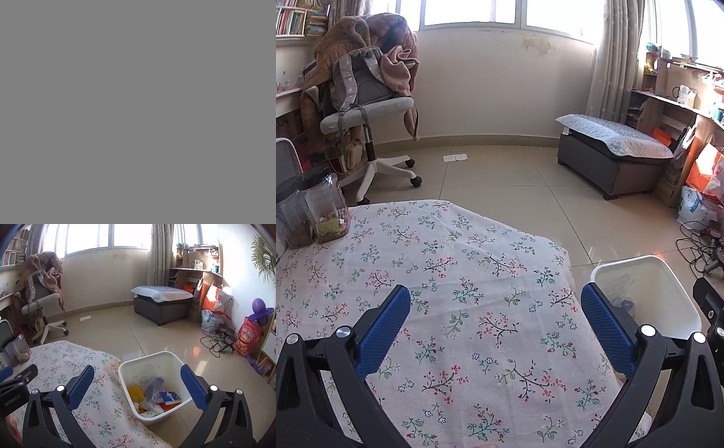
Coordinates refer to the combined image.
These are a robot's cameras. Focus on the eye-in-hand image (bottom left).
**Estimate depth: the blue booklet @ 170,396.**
35.5 cm, roughly.

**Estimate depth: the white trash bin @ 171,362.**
40.4 cm, roughly.

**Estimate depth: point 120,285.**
163.7 cm, roughly.

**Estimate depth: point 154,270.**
139.7 cm, roughly.

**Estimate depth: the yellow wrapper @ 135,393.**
39.6 cm, roughly.

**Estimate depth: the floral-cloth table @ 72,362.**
35.5 cm, roughly.

